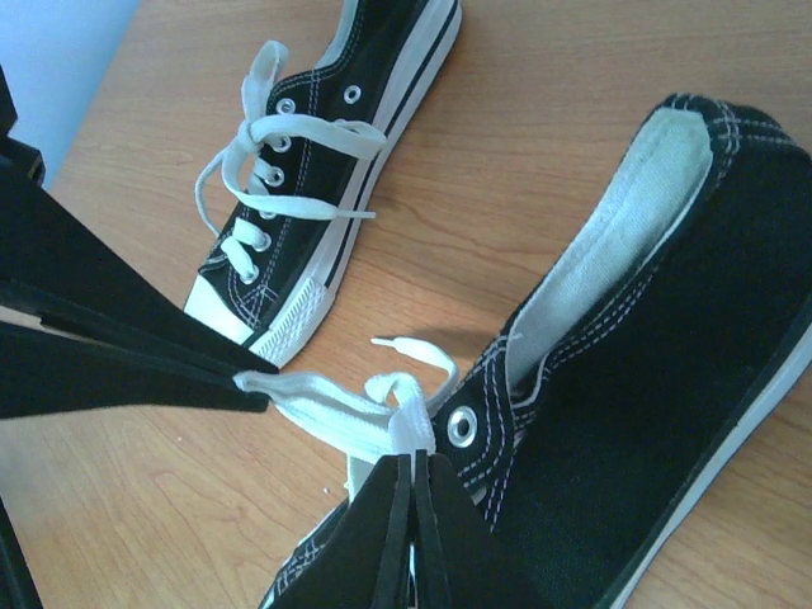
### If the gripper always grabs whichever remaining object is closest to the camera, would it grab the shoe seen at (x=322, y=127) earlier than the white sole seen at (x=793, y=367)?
no

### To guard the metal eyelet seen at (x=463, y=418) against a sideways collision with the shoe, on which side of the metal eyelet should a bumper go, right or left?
left

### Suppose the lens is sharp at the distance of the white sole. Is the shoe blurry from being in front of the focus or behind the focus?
behind the focus

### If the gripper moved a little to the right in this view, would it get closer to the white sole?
yes

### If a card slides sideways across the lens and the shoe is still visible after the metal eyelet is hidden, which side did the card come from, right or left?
right

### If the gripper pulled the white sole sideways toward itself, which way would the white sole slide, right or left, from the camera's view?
left

